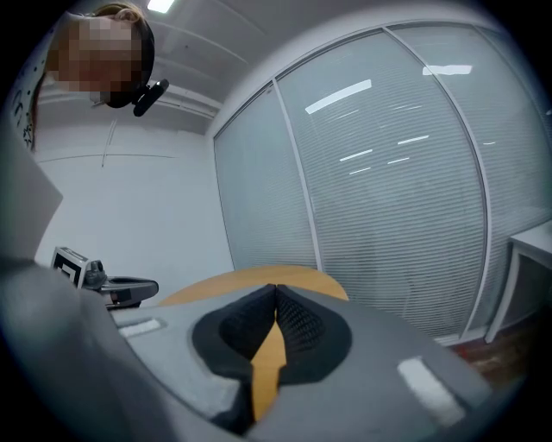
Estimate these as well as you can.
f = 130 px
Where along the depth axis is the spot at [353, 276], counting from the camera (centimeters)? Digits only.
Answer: 72.3
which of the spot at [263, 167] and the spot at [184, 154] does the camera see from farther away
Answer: spot at [184, 154]
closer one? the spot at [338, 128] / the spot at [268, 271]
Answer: spot at [338, 128]
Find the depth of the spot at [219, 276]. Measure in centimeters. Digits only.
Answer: 96.7
